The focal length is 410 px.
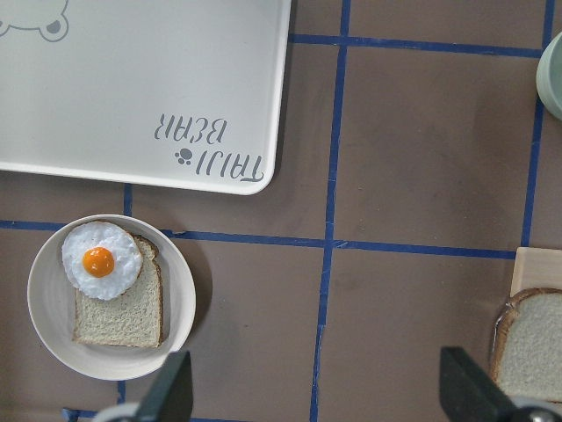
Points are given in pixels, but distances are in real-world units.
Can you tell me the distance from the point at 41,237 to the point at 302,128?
0.342m

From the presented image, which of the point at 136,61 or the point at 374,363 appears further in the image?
the point at 374,363

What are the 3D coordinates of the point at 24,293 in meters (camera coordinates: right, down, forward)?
(-0.320, 0.102, 0.503)

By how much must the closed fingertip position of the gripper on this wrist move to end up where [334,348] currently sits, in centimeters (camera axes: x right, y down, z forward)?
(5.1, 11.2, 34.4)

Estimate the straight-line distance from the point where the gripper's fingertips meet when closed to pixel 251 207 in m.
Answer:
0.338

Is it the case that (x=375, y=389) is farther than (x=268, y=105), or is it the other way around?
(x=375, y=389)

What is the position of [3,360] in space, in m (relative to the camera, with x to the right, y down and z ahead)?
(-0.352, 0.188, 0.511)

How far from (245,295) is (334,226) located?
13.7 centimetres

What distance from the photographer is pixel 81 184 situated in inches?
19.23

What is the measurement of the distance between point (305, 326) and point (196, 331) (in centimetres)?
13.4

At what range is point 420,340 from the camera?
50.2 cm

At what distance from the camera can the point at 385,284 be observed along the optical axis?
1.627 ft

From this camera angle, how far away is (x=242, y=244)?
49.3 cm

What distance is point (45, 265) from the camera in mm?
481

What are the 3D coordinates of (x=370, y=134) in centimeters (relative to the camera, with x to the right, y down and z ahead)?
(10.2, -9.0, 48.0)

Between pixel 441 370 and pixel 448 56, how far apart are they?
423 mm

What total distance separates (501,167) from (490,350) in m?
0.224

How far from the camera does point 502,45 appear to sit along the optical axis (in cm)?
46.9

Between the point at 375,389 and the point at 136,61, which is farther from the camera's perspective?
the point at 375,389

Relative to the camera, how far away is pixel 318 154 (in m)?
0.482

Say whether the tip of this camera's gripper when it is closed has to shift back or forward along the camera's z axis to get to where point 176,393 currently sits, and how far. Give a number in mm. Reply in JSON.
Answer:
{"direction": "back", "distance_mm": 34}

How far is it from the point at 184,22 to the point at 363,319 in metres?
0.409

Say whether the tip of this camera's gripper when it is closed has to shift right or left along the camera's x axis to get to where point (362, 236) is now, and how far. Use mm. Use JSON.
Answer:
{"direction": "right", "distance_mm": 84}

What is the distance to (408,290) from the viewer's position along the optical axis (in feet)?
1.629

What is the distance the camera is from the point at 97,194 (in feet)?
1.605
